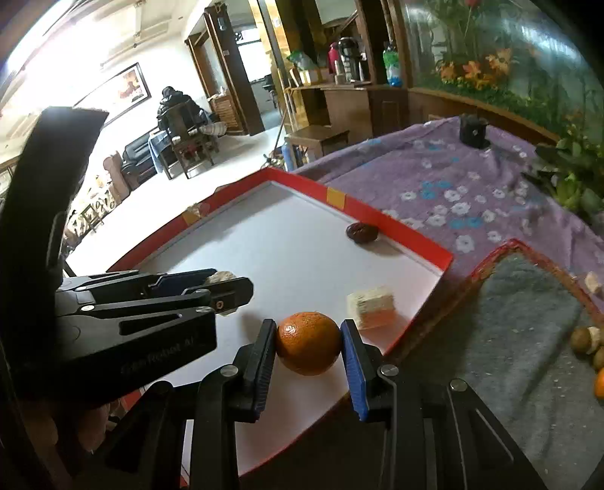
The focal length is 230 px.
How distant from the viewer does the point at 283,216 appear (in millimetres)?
251

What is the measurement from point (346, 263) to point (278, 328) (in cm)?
10.2

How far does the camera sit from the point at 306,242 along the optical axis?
218mm

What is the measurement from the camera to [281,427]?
0.380 ft

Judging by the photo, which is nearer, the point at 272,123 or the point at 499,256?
the point at 499,256

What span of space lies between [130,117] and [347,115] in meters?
4.108

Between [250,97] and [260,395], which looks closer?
[260,395]

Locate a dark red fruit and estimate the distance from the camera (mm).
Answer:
(360, 232), 205 mm

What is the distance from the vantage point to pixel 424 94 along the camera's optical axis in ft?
2.947

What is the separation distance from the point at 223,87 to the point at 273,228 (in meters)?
4.129

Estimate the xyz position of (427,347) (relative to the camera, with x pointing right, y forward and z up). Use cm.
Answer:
(8.4, 13.8, -5.5)

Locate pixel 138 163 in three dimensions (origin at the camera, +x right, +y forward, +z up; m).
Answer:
(-2.877, 2.971, 1.812)

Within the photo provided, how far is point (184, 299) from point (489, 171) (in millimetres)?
429

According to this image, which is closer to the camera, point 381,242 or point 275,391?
point 275,391

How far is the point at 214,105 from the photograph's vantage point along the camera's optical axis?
10.760 ft

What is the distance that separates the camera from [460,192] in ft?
0.794

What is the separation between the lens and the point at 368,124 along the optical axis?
122.9 centimetres

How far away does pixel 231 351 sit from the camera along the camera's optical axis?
0.154m
